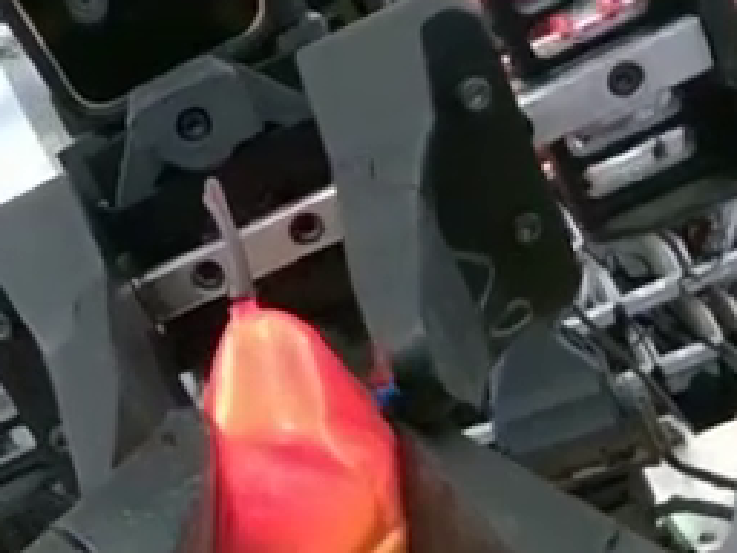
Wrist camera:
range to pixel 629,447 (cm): 57.8
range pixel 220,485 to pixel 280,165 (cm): 8.3
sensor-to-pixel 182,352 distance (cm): 17.2
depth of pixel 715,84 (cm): 17.6
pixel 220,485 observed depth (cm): 9.5
